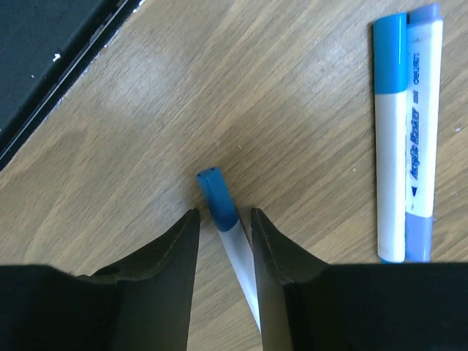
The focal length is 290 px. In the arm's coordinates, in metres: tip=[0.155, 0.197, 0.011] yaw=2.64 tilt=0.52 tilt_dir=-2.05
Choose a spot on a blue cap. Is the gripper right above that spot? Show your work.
Blue cap: pixel (219, 197)
Where the gripper would land: (224, 214)
Gap right in the picture ≈ -0.002 m
Gap up in the picture ≈ 0.012 m
Picture right, in the arm's axes = (cos(yaw), sin(yaw)) = (cos(2.64), sin(2.64)) = (-0.877, 0.481)
Picture up, in the arm's axes = (-sin(yaw), cos(yaw)) = (-0.481, -0.877)
Move = gap right · picture right + gap up · picture up = -0.002 · (-0.877, 0.481) + 0.012 · (-0.481, -0.877) = (-0.004, -0.011) m
Goal = tip + move = (0.155, 0.197) + (-0.004, -0.011) = (0.151, 0.186) m
Distance to move = √((-0.004)² + (-0.011)²) = 0.012 m
Lined up (within 0.02 m)? 0.012 < 0.02, so yes
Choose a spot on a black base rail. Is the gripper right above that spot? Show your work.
Black base rail: pixel (44, 51)
Where the gripper would land: (224, 214)
Gap right in the picture ≈ -0.079 m
Gap up in the picture ≈ 0.080 m
Picture right, in the arm's axes = (cos(yaw), sin(yaw)) = (cos(2.64), sin(2.64)) = (-0.877, 0.481)
Picture up, in the arm's axes = (-sin(yaw), cos(yaw)) = (-0.481, -0.877)
Move = gap right · picture right + gap up · picture up = -0.079 · (-0.877, 0.481) + 0.080 · (-0.481, -0.877) = (0.031, -0.108) m
Goal = tip + move = (0.155, 0.197) + (0.031, -0.108) = (0.186, 0.089) m
Distance to move = √(0.031² + (-0.108)²) = 0.112 m
Lined up (within 0.02 m)? 0.112 ≥ 0.02, so no
